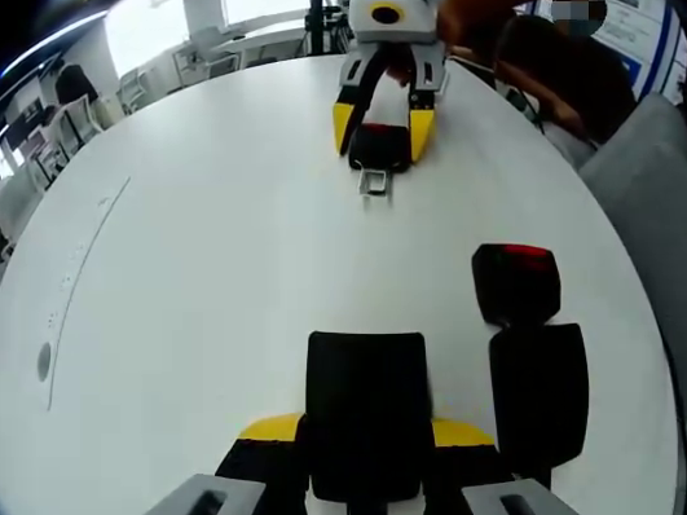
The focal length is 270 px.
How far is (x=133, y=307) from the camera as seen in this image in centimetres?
16.4

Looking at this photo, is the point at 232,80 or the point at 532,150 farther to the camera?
the point at 232,80

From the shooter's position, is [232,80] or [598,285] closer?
[598,285]

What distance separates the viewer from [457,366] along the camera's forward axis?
12.8 cm

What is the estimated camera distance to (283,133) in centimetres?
27.8

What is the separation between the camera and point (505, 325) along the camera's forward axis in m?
0.127

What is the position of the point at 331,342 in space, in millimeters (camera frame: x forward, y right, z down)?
(108, -5, 35)

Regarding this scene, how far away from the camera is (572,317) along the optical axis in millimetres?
135

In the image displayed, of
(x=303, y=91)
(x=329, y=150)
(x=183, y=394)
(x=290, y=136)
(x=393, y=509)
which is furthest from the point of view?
(x=303, y=91)

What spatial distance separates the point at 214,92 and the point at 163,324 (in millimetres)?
507

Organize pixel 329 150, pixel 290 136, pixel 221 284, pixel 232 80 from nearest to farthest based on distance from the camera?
1. pixel 221 284
2. pixel 329 150
3. pixel 290 136
4. pixel 232 80

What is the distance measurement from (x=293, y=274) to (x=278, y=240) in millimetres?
32

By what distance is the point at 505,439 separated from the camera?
87 millimetres

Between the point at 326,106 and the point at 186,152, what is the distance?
7.32 inches

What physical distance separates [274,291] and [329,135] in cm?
18.4

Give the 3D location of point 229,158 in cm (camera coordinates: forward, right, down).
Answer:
(26.0, -12.1, -10.7)

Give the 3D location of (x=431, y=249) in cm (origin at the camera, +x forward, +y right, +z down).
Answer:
(17.3, 5.7, -0.6)

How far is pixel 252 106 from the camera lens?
34.8 centimetres

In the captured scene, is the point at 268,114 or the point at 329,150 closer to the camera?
the point at 329,150

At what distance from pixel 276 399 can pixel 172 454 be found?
0.080 m

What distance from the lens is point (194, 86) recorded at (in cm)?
53.8

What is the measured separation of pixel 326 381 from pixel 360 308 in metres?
0.059

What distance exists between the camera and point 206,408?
0.122 m
